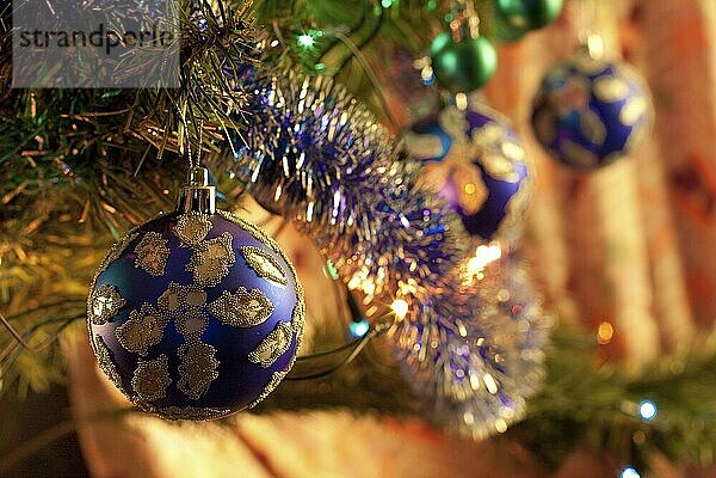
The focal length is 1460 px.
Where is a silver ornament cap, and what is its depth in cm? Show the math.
Location: (197, 194)
Opposite edges: (196, 212), (199, 167)
Size in pixels = sqrt((199 - 196)**2 + (212 - 167)**2) = 45 px
Real size ~ 1.5 cm
Distance = focal length * real size / size in pixels = 1460 * 1.5 / 45 = 48.7 cm
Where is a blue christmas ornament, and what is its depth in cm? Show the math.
Location: (195, 312)
Opposite edges: (183, 417), (204, 171)
Size in pixels = sqrt((204 - 183)**2 + (417 - 171)**2) = 247 px
Real size ~ 8.3 cm
Distance = focal length * real size / size in pixels = 1460 * 8.3 / 247 = 49.1 cm
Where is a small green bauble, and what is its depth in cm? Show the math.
Location: (463, 62)
Opposite edges: (431, 59), (497, 67)
Size in pixels = sqrt((497 - 431)**2 + (67 - 59)**2) = 66 px
Real size ~ 3.2 cm
Distance = focal length * real size / size in pixels = 1460 * 3.2 / 66 = 70.8 cm
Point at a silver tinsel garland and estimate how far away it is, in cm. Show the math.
Location: (388, 245)
Opposite edges: (248, 66), (520, 414)
Size in pixels = sqrt((520 - 248)**2 + (414 - 66)**2) = 442 px
Real size ~ 17.6 cm
Distance = focal length * real size / size in pixels = 1460 * 17.6 / 442 = 58.1 cm
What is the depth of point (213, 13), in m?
0.49
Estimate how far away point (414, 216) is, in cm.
58.6
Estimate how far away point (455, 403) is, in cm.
68.0
